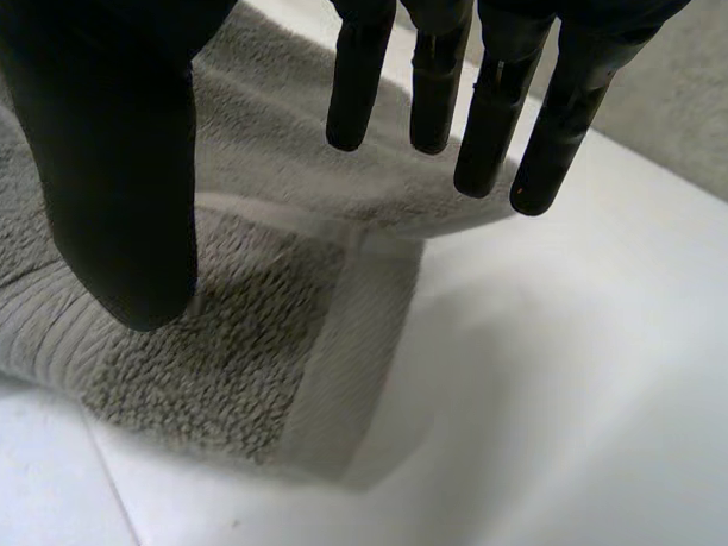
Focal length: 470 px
Q: Is the spot at (631, 208) farther from the camera than the spot at (697, 30)? True or false?
A: false
Q: Is the spot at (629, 167) farther from the camera than the spot at (616, 195)? True or false?
A: true
Q: Compute the norm of the vector from the spot at (719, 54) to the spot at (629, 167). Report lengths in m.
A: roughly 0.122 m
Q: how far away is the spot at (584, 149) from the camera in this shot
Report lengths in m.
A: roughly 0.457 m
Q: Is the spot at (600, 168) more distant from the camera than 0.2 m? True or false?
A: true
Q: What's the length of the vector from the spot at (584, 149) to the spot at (600, 168), in m?
A: roughly 0.037 m
Q: Range to the spot at (719, 54), in m?
A: roughly 0.433 m
